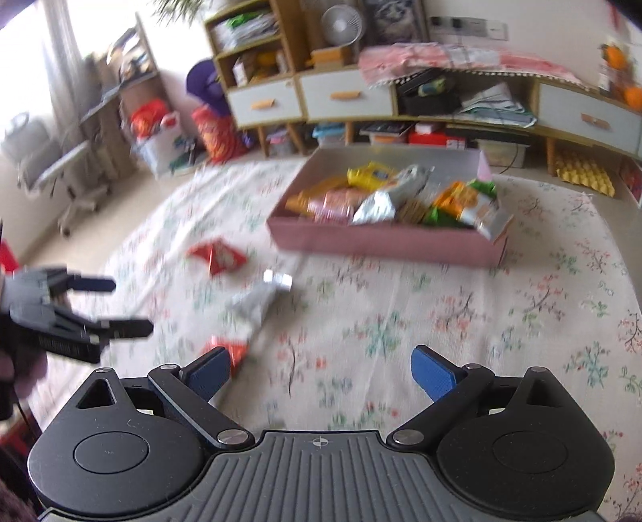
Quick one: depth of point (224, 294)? 31.8 cm
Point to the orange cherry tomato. I don't see an orange cherry tomato.
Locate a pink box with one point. (384, 240)
